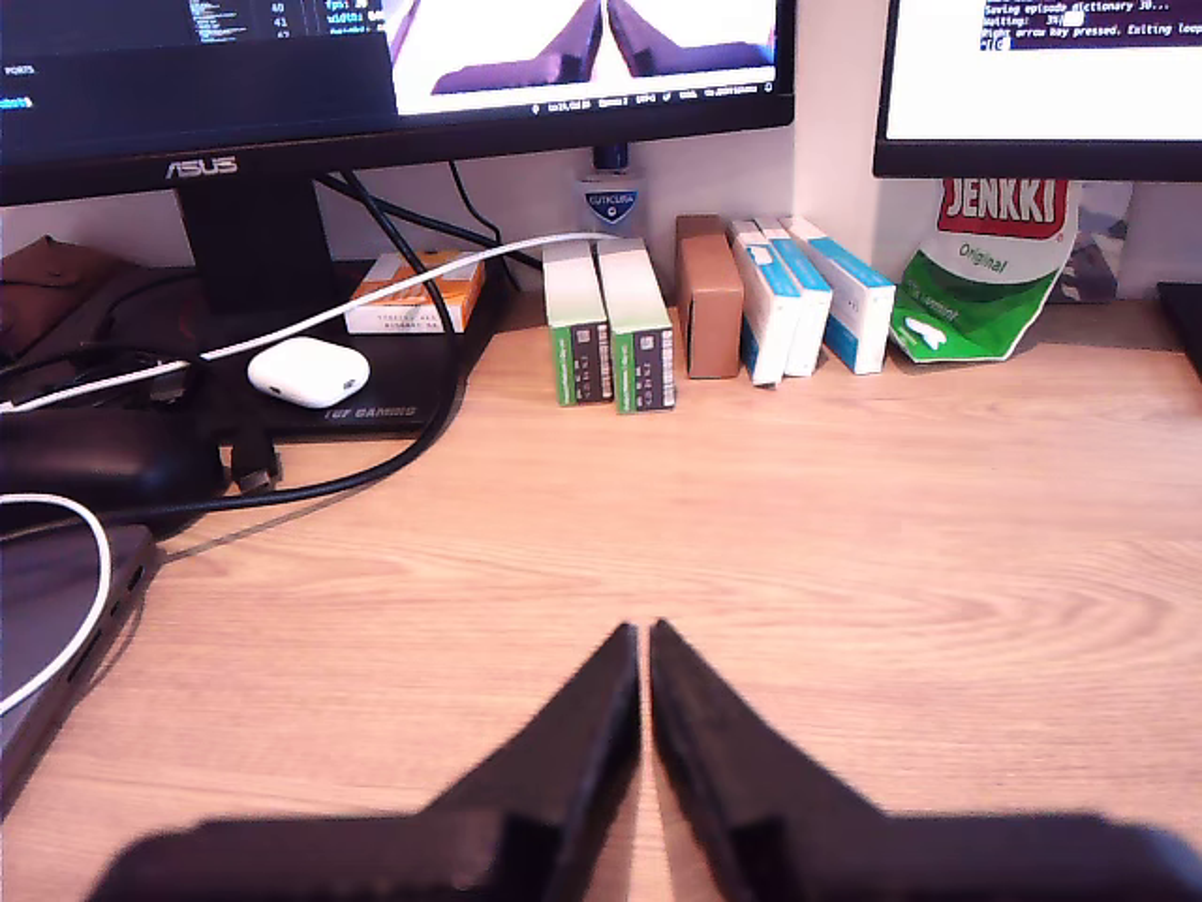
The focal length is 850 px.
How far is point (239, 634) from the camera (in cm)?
32.2
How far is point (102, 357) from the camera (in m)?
0.49
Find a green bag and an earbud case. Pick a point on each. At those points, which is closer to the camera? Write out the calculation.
Green bag: at (977, 282), depth: about 52.4 cm
Earbud case: at (310, 369), depth: about 44.4 cm
Compare the depths: 44.4 < 52.4
Answer: earbud case
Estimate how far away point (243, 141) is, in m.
0.43
